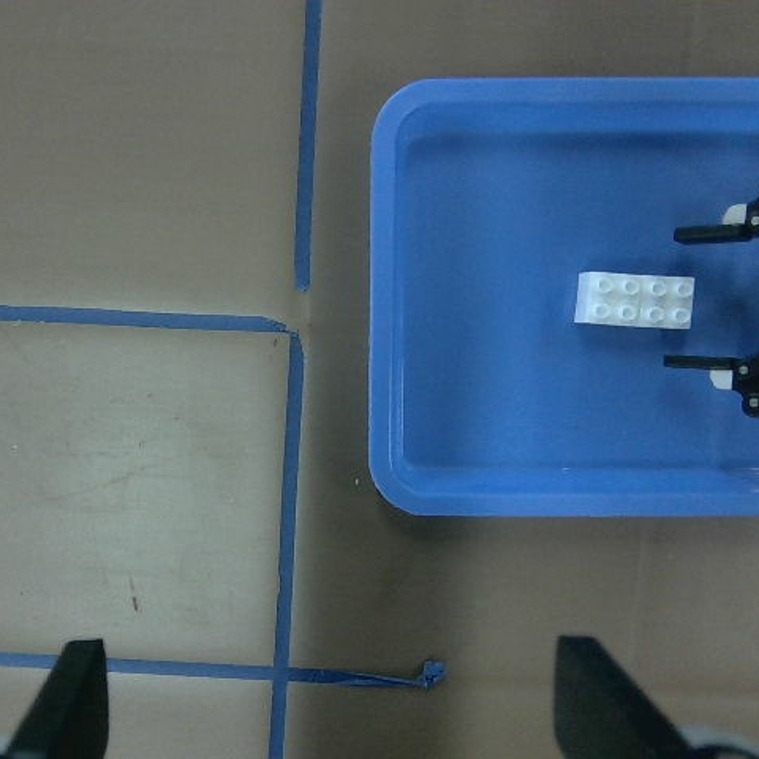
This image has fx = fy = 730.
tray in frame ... yes
